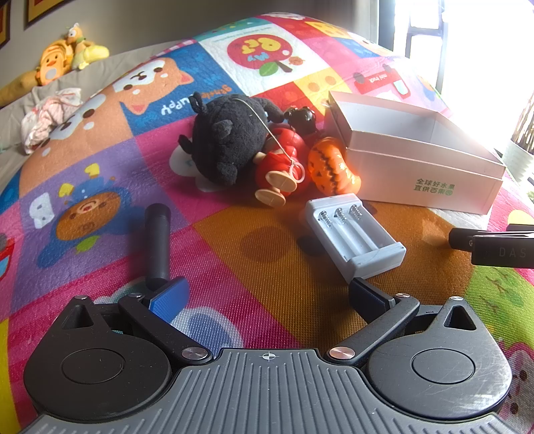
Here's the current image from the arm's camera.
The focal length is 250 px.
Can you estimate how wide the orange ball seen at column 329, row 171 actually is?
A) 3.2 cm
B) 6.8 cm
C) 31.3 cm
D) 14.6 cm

A

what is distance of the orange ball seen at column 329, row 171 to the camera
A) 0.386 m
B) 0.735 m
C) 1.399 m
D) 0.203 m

D

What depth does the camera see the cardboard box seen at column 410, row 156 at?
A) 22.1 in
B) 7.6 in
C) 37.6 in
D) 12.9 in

B

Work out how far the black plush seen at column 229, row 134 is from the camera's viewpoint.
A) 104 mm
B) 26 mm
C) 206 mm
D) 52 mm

C

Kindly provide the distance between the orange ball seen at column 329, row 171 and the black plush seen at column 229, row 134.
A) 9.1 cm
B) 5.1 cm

A

